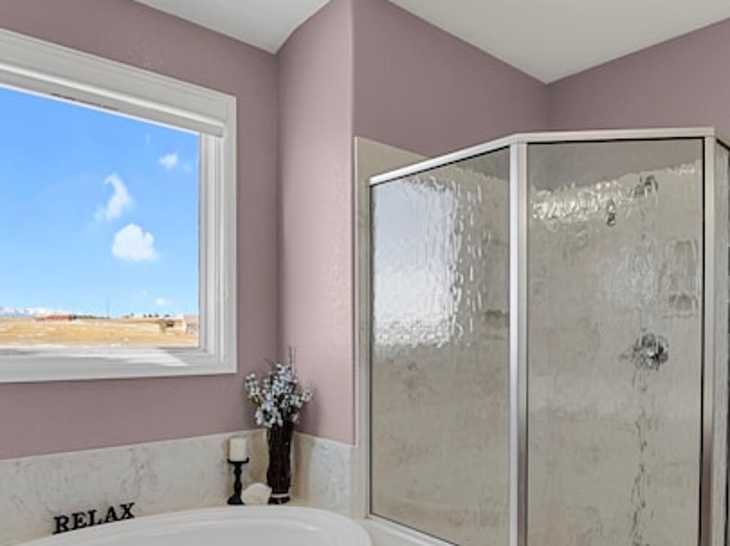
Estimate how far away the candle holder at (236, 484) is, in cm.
227.5
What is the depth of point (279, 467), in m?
2.289
